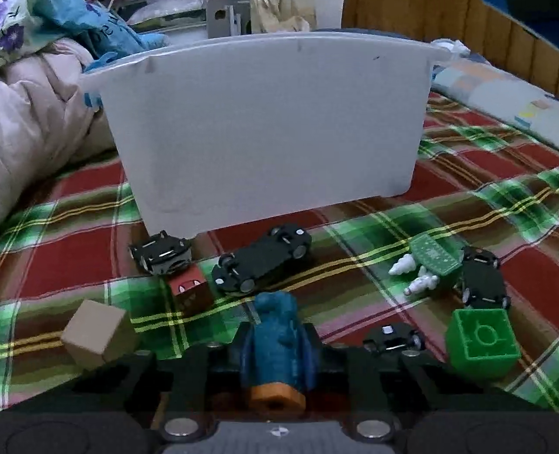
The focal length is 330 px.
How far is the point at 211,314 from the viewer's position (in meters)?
0.179

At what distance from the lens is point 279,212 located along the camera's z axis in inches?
10.15

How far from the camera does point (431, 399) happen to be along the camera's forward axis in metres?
0.063

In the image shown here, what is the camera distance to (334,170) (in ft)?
0.817

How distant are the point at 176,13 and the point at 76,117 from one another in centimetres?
187.4

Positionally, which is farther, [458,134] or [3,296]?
[458,134]

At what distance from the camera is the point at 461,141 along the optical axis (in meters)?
0.407

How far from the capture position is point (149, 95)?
0.557 feet

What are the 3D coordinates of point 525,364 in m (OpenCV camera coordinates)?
(0.138, 0.072, 0.129)

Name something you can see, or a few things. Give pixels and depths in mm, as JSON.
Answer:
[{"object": "plaid bedspread", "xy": [59, 218], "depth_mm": 277}, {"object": "green block", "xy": [483, 340], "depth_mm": 131}, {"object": "tan cube", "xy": [100, 334], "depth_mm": 136}]

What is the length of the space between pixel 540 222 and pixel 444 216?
11.9 cm

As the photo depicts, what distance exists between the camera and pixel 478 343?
125mm

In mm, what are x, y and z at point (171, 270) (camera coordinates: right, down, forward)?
(-64, 25, 182)

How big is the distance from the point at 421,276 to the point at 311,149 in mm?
116

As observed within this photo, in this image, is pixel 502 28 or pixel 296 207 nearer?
pixel 296 207

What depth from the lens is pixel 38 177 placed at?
0.345 metres

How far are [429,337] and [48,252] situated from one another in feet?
0.973

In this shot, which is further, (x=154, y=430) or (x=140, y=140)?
(x=140, y=140)
